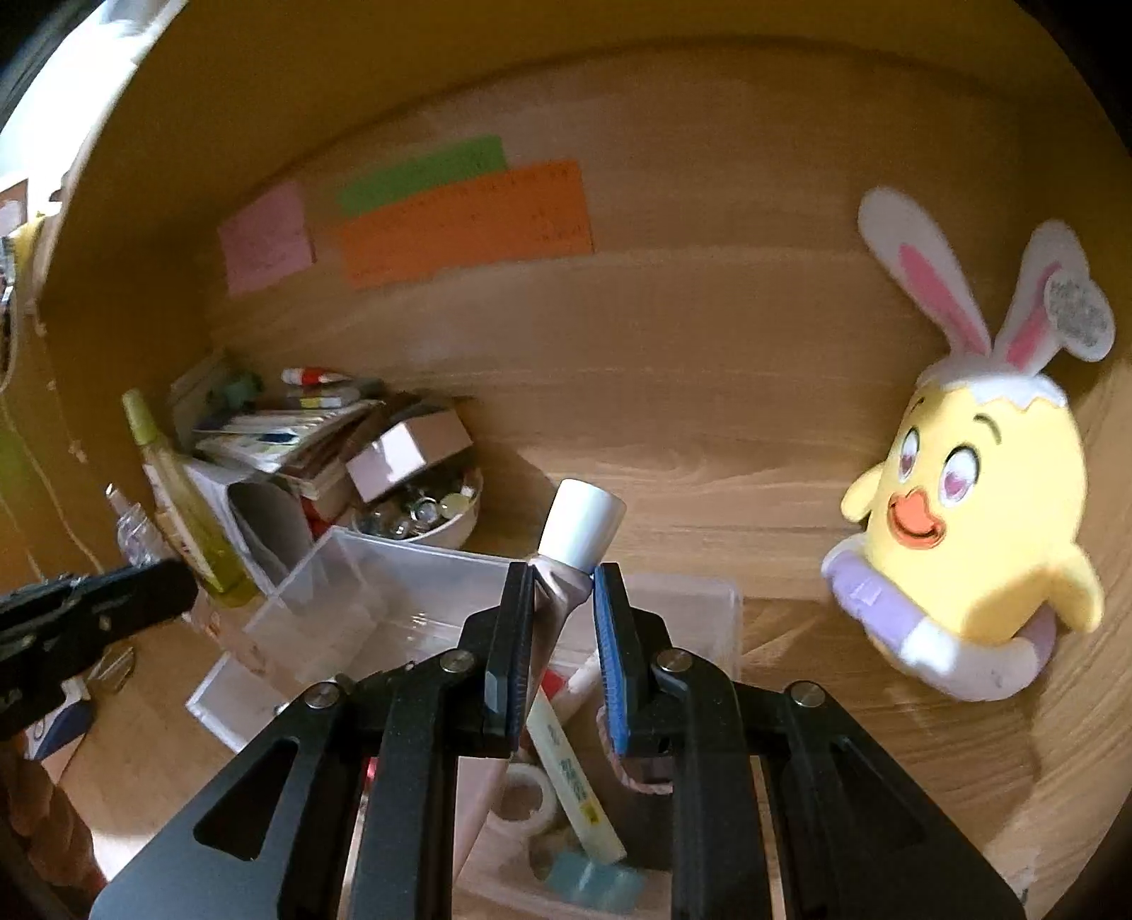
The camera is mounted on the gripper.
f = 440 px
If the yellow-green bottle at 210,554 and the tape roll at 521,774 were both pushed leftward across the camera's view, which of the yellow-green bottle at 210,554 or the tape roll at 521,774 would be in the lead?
The yellow-green bottle
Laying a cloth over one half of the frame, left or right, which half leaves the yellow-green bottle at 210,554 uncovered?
Right
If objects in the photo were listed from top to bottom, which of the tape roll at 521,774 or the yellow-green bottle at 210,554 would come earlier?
The yellow-green bottle
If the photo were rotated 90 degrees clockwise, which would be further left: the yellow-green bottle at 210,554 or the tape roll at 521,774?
The tape roll
